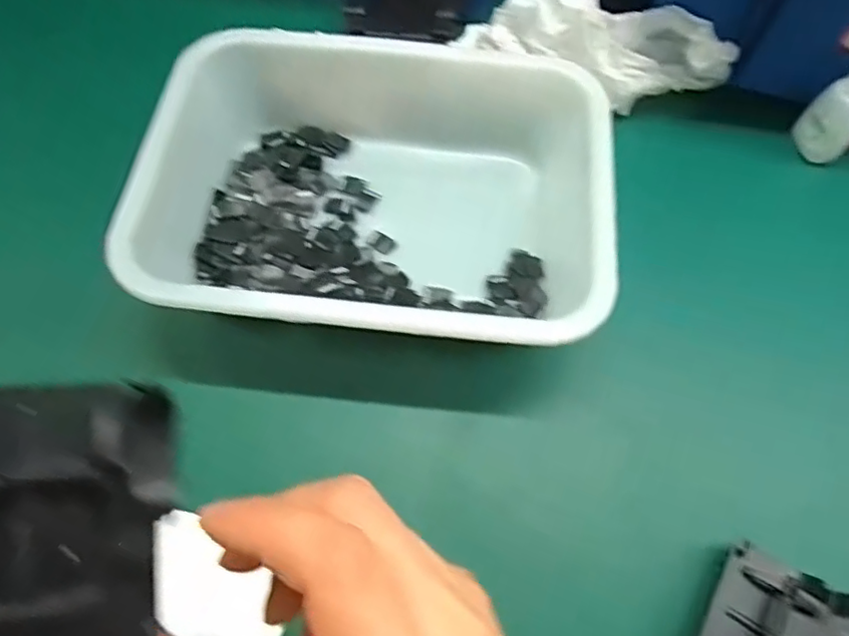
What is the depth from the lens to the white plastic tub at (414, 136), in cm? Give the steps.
Edges: (133, 161), (617, 208)
Actual span across the view: about 28.2 cm
Apparent span = sqrt((617 - 133)^2 + (208 - 161)^2) = 486 px
Focal length: about 610 px
Depth = focal length * actual span / apparent span = 610 * 28.2 / 486 = 35.4 cm
